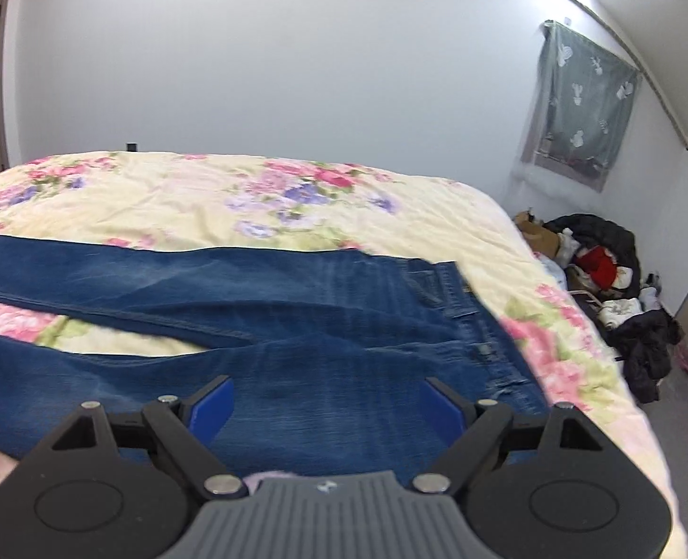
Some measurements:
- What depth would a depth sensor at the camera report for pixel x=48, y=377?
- It's roughly 283 mm from the lens.
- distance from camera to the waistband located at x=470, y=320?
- Close to 518 mm.
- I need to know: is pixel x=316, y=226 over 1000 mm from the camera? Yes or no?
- no
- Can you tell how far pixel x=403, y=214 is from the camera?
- Its depth is about 802 mm.
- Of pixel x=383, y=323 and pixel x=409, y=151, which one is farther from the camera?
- My answer is pixel x=409, y=151.
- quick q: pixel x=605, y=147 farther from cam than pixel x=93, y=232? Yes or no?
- yes
